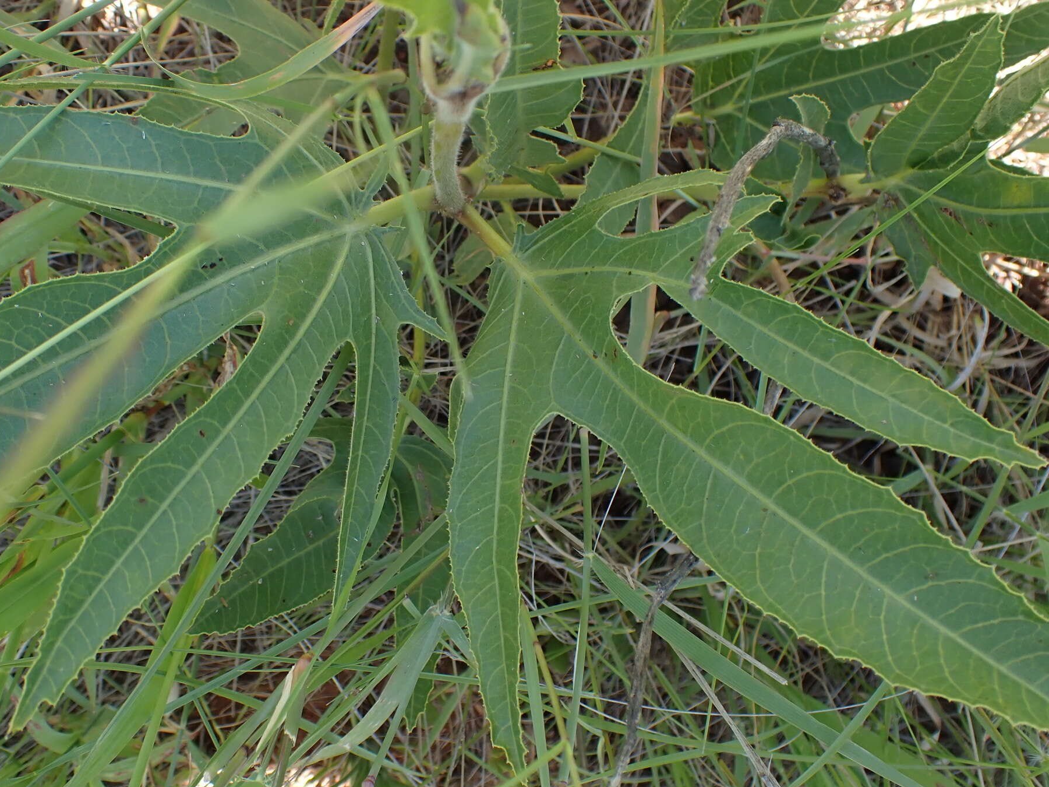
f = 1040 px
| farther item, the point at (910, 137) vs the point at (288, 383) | The point at (910, 137). |
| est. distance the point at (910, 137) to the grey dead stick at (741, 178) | 9.7 centimeters. |
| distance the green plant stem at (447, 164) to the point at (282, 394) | 7.1 centimeters. |
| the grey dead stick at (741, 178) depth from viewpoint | 23.2 centimeters. |
